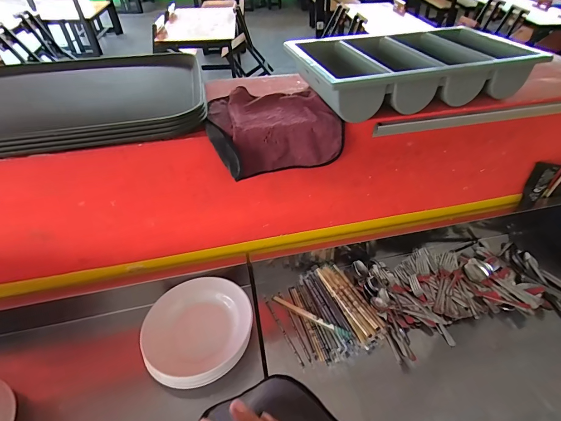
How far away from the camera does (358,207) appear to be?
2.673 feet

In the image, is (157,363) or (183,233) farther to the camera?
(183,233)

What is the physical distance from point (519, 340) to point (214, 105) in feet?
2.942

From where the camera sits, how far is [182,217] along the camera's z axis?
2.433ft

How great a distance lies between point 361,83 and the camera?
57.5 centimetres

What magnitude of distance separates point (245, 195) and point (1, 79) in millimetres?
592

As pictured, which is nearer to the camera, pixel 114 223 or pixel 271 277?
pixel 114 223

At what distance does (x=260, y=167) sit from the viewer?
26.43 inches

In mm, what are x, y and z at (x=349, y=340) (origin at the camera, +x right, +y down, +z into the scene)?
(151, 283, 709)

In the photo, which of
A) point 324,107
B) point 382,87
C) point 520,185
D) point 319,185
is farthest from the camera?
point 520,185

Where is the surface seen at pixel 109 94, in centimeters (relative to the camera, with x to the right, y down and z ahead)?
(-42.9, -29.4, 87.5)

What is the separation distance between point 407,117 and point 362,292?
427 millimetres

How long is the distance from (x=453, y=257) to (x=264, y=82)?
674 mm

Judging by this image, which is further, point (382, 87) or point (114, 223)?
point (114, 223)

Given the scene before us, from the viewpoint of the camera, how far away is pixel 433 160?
764 millimetres

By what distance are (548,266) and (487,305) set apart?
1.165 ft

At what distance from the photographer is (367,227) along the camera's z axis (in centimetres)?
85.9

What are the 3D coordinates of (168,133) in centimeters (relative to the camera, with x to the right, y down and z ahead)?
(-20.5, -14.1, 62.7)

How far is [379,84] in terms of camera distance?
0.586 m

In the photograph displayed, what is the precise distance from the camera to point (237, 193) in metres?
0.732

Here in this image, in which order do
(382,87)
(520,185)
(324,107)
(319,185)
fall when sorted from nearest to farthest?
(382,87) < (324,107) < (319,185) < (520,185)

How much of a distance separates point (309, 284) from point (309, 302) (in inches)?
1.83

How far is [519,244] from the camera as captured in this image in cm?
94.4
